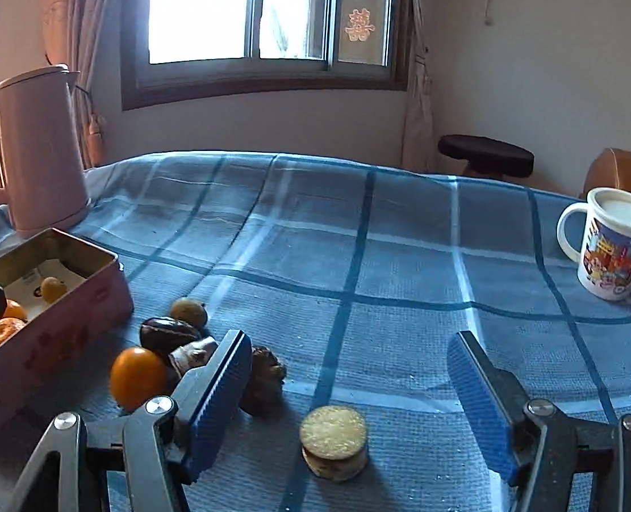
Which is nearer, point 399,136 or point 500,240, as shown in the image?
point 500,240

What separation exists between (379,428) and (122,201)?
1.455 feet

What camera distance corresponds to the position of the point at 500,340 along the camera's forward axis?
9.18 inches

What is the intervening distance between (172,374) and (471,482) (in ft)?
0.607

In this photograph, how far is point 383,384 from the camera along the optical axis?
20.8 cm

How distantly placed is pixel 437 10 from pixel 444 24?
4.93 inches

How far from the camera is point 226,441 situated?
6.72 inches

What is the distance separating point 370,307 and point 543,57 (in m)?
2.342

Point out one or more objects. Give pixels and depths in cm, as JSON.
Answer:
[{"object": "tin tray", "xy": [60, 341], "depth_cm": 19.6}, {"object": "blue checked tablecloth", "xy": [401, 251], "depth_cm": 35.4}, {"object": "round biscuit sandwich", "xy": [334, 442], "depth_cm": 14.6}]

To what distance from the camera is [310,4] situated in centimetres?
147.7

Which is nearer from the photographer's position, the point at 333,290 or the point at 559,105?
the point at 333,290

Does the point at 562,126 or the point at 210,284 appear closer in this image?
the point at 210,284

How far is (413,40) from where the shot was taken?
1.936 m

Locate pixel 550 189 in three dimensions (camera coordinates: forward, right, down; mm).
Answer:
(1930, 1567, -439)

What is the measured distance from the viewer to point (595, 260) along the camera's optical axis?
0.883ft

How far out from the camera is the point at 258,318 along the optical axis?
0.859 ft

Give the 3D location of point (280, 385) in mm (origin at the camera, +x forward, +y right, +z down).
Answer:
(189, -21, 74)

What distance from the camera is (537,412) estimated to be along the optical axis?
0.064 m
